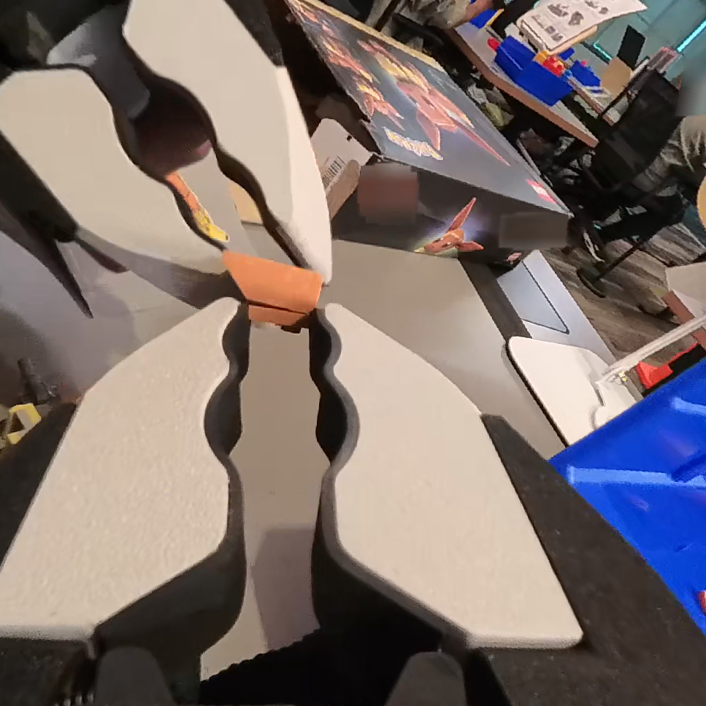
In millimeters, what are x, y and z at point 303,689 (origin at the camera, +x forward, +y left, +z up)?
(204, 19, -117)

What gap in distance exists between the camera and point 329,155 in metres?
0.406

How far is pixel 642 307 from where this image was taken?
4268mm

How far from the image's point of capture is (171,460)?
0.082 meters

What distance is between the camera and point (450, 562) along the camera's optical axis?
7.3cm

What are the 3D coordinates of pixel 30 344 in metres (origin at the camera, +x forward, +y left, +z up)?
(0.224, 0.132, 0.003)

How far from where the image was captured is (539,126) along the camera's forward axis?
266.7 cm

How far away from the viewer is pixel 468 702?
0.065 m

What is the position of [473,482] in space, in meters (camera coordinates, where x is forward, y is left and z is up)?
(0.085, -0.016, -0.018)

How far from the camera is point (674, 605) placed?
0.239ft

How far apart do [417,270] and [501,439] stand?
407 mm

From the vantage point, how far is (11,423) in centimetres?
18.9

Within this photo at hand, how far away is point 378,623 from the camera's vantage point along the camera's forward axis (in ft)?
0.230

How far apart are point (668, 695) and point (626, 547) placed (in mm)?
18
